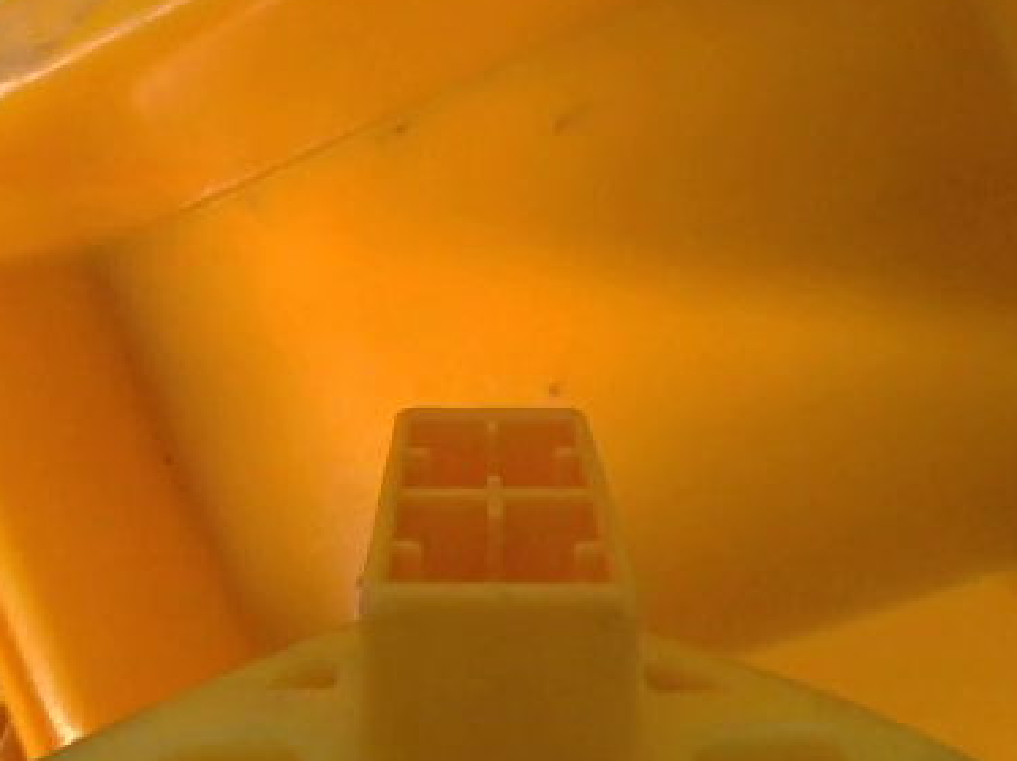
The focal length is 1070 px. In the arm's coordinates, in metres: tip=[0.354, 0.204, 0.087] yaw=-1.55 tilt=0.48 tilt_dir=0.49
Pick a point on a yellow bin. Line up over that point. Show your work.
Yellow bin: pixel (784, 63)
Spot straight below the gripper: (576, 492)
Offset right in the picture ≈ 0.030 m
Offset up in the picture ≈ 0.064 m
Picture right, in the arm's axes = (cos(yaw), sin(yaw)) = (cos(-1.55), sin(-1.55)) = (0.021, -1.000)
Picture up, in the arm's axes = (-sin(yaw), cos(yaw)) = (1.000, 0.021)
Move = offset right × picture right + offset up × picture up = 0.030 × (0.021, -1.000) + 0.064 × (1.000, 0.021) = (0.065, -0.029) m
New position = tip + move = (0.354, 0.204) + (0.065, -0.029) = (0.419, 0.175) m
Length of the move = √(0.065² + (-0.029)²) = 0.071 m
Lined up before moving (within 0.02 m)? 0.071 ≥ 0.02, so no
